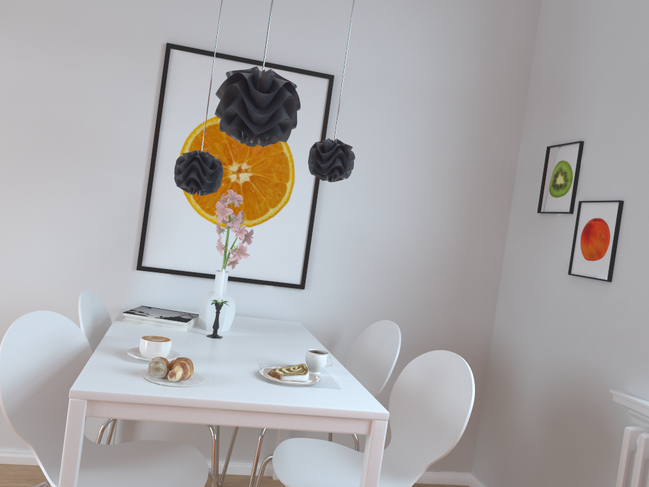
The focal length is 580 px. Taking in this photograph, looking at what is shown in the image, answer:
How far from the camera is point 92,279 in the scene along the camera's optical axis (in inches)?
103

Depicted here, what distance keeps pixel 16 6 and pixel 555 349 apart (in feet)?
9.20

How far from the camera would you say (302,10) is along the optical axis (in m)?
2.77

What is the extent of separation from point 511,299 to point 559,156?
2.43 feet

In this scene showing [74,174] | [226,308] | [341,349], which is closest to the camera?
[226,308]

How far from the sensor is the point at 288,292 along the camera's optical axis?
112 inches

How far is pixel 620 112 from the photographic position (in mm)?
2392

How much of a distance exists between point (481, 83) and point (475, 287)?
1058mm

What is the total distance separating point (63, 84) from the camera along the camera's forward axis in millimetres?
2543

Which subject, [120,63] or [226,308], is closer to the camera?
[226,308]

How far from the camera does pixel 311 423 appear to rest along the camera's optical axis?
1.56 meters

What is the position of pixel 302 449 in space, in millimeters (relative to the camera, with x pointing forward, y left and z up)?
(2045, 77, -723)

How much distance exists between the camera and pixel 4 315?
255 centimetres

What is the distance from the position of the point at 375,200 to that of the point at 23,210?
1.64 m

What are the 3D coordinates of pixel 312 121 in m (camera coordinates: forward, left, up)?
(2.80, 0.06, 0.59)

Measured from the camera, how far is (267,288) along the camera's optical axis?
2.81 metres

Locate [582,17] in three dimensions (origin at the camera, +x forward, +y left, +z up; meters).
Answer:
(2.71, -1.19, 1.04)

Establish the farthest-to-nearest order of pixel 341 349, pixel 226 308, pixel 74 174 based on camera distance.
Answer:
pixel 341 349, pixel 74 174, pixel 226 308

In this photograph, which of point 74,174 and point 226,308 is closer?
point 226,308

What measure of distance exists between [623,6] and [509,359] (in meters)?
1.67

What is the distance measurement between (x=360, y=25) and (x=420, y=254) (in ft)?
3.87

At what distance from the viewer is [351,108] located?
9.38ft

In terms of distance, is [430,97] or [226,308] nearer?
[226,308]
